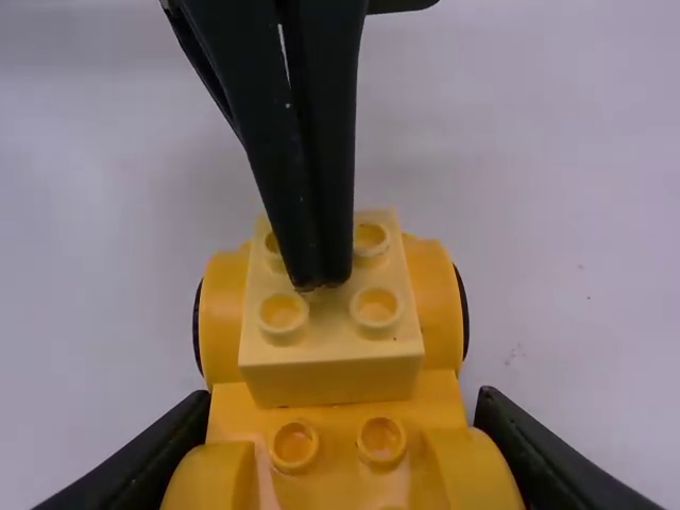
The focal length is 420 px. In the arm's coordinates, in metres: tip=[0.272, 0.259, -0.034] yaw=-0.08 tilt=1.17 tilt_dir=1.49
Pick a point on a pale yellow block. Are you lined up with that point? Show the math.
Pale yellow block: at (332, 376)
Spot straight below the gripper: (344, 412)
Error right in the image ≈ -0.002 m
Error up in the image ≈ -0.001 m
Image right, in the arm's axes = (cos(yaw), sin(yaw)) = (cos(-0.08), sin(-0.08)) = (0.997, -0.080)
Image up, in the arm's axes = (-sin(yaw), cos(yaw)) = (0.080, 0.997)
Move = error right × image right + error up × image up = -0.002 × (0.997, -0.080) + (-0.001) × (0.080, 0.997) = (-0.002, -0.001) m
Goal = tip + move = (0.272, 0.259) + (-0.002, -0.001) = (0.270, 0.258) m
Length of the move = √((-0.002)² + (-0.001)²) = 0.002 m
Lined up (within 0.02 m)? 0.002 < 0.02, so yes
